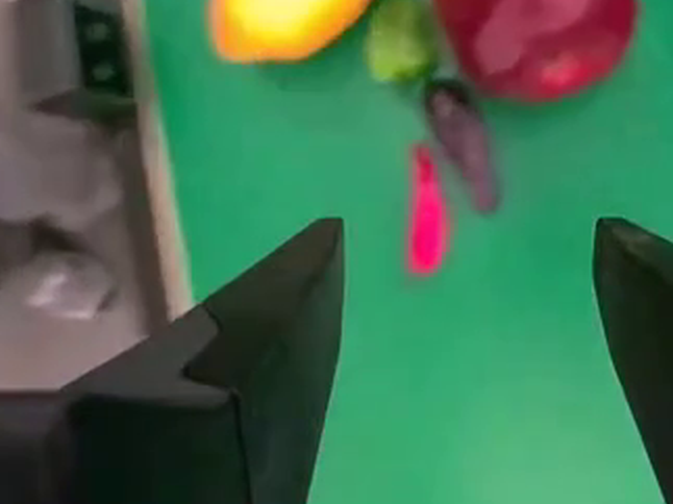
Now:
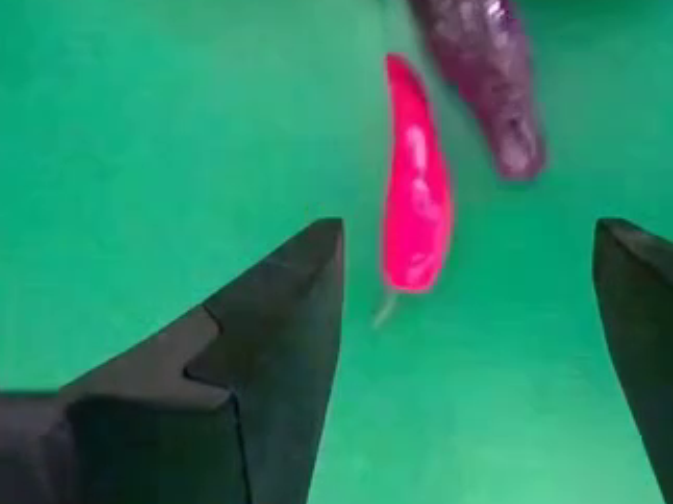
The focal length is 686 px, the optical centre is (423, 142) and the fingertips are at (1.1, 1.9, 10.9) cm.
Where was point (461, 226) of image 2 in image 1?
[454, 238]
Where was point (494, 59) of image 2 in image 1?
[472, 146]
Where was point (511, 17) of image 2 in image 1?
[481, 124]
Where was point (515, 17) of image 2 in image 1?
[483, 124]
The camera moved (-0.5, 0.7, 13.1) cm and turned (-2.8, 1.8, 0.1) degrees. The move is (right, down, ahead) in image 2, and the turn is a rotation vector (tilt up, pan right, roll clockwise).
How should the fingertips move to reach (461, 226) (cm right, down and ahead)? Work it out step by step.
In image 1: (454, 238)
Lens distortion: small
Corrected for the turn = (454, 238) rotated by (2.8, -1.8, -0.1) degrees = (432, 204)
Parallax in x = 432 - 461 = -29 px
Pixels from centre = 432 - 423 = 9 px
Depth = (focal length * move right - pixels from centre * move ahead) / parallax = (686 * (-0.5) - 9 * 13.1) / (-29) = (-343 - 117.9) / (-29) = -460.9 / (-29) = 15.9 cm
Right of the camera = (x - centre x) * depth / focal length = (461 - 423) * 15.9 / 686 = 0.9 cm
Down from the camera = (y - centre y) * depth / focal length = (226 - 142) * 15.9 / 686 = 1.9 cm
Offset = (right, down, depth) - fingertips = (0.9, 1.9, 15.9) - (1.1, 1.9, 10.9) = (-0.2, 0.0, 5.0) cm
If I closed now, would that point be between the fingertips? no
